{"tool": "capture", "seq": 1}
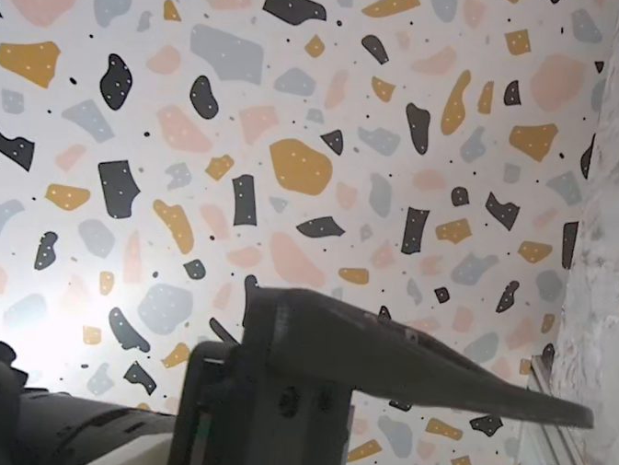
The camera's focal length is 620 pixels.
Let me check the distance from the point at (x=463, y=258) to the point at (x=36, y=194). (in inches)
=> Around 17.4 inches.
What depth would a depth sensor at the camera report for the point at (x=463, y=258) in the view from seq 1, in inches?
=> Around 28.5 inches.
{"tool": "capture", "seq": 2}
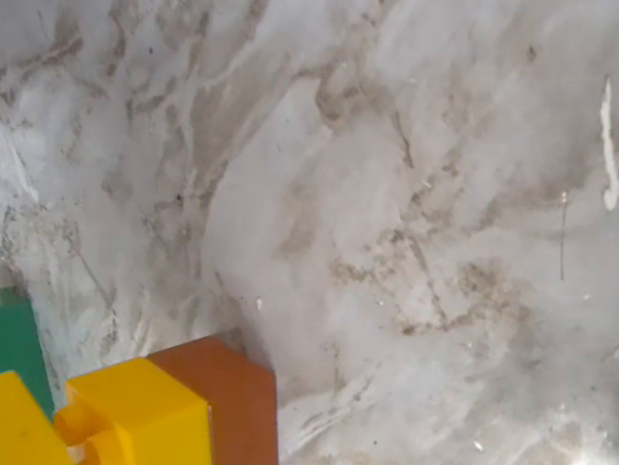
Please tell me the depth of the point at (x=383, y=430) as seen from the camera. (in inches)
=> Around 5.8 inches.
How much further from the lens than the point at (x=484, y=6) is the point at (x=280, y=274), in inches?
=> Around 2.5 inches.
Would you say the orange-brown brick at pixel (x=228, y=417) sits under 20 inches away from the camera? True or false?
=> True.
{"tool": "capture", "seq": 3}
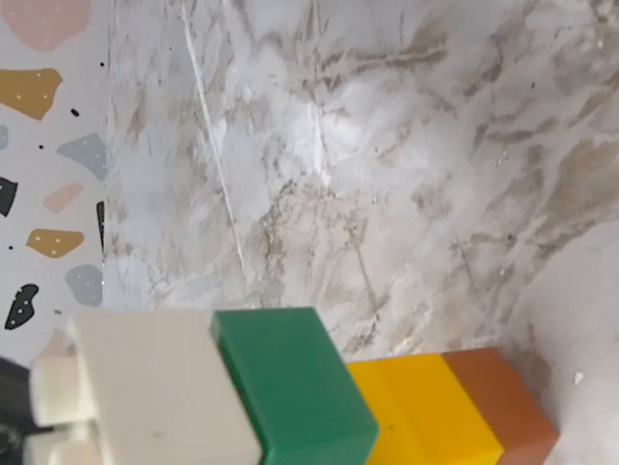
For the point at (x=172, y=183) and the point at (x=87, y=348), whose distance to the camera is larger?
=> The point at (x=172, y=183).
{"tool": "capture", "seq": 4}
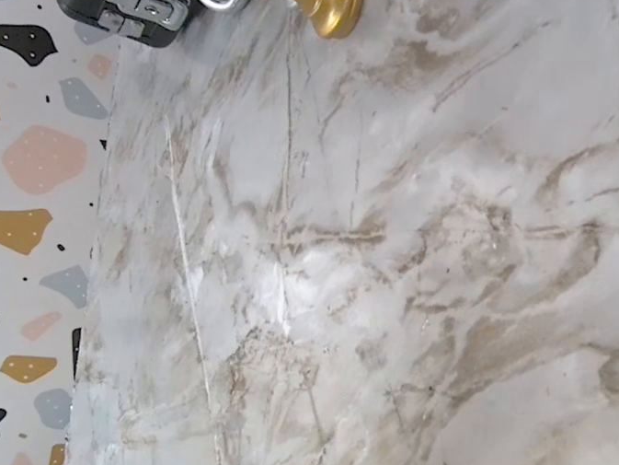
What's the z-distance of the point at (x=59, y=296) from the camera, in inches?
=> Around 27.7 inches.
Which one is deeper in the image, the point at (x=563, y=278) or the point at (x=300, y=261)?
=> The point at (x=300, y=261).
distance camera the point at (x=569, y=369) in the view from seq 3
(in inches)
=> Around 5.4 inches.
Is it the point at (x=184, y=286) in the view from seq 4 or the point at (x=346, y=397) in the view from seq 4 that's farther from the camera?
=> The point at (x=184, y=286) in the view from seq 4.
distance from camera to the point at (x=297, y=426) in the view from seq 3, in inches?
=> Around 4.1 inches.
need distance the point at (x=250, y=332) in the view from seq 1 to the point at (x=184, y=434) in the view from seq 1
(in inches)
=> Around 1.1 inches.
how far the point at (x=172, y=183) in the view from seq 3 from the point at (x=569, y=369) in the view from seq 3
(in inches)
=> Around 12.9 inches.
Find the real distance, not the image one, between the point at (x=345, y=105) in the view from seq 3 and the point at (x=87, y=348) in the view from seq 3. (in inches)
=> Around 6.0 inches.
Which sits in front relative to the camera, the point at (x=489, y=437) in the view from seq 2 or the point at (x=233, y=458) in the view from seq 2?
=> The point at (x=489, y=437) in the view from seq 2.
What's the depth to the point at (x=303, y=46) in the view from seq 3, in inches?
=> Around 10.7 inches.
